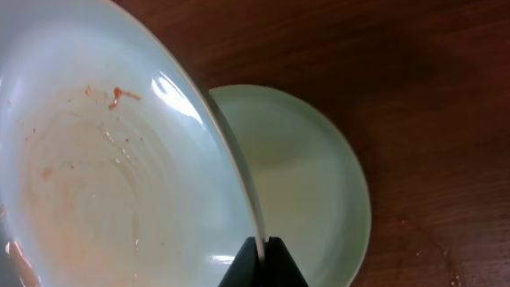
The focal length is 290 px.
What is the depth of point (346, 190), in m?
0.211
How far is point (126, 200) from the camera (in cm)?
14.0
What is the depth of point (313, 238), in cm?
21.9
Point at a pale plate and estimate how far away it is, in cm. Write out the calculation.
Pixel: (306, 173)
Edge pixels: (268, 89), (347, 286)
Apparent size = sqrt((347 - 268)^2 + (286 - 89)^2) = 212 px
True size ≈ 15.9 cm
Distance from the camera = focal length * true size / apparent size = 290 * 15.9 / 212 = 21.8 cm
